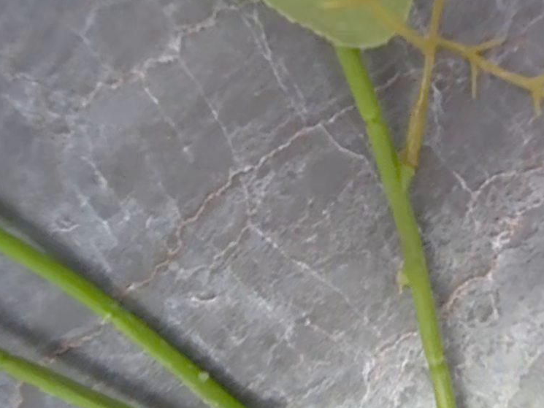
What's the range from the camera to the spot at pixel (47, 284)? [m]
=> About 0.161 m
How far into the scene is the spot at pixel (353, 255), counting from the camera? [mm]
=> About 122 mm
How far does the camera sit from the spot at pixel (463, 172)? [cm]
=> About 10.6 cm
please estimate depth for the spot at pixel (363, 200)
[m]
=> About 0.118 m
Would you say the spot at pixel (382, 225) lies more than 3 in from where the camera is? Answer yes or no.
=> Yes
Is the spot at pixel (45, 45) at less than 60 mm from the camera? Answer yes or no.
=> No
